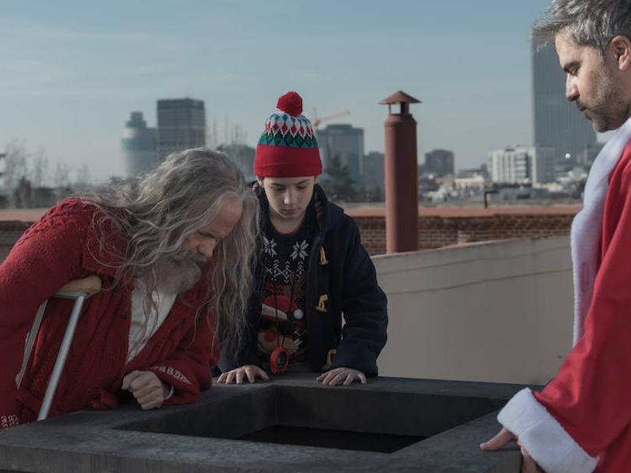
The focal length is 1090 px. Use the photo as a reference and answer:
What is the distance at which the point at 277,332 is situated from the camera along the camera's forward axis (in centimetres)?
351

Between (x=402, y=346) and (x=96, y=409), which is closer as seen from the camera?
(x=96, y=409)

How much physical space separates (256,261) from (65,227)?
85 cm

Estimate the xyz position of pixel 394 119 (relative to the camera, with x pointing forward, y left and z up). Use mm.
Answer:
(11767, -851, 1260)

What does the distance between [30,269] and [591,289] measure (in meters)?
1.30

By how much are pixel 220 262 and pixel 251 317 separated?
1.76 feet

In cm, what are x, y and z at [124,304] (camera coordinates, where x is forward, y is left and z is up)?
(279, 48, -17)

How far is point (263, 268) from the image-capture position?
3.49m

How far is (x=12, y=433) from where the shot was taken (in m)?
2.49

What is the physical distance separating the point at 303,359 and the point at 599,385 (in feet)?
5.01

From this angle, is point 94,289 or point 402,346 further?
point 402,346

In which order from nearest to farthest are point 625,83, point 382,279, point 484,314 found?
point 625,83
point 382,279
point 484,314

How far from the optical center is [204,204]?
2.78m

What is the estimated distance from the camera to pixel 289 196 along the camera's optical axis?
11.4ft

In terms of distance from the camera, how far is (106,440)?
2.39 meters

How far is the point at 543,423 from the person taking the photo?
7.10 feet

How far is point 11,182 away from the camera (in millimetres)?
73366

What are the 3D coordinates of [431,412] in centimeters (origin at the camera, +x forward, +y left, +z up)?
(292, -31, -47)

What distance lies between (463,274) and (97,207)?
4.90 meters

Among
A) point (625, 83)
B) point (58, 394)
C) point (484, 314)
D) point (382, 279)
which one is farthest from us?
point (484, 314)

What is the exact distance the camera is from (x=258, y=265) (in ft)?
11.4

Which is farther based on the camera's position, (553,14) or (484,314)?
(484,314)

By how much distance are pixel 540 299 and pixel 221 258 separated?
5.79 meters
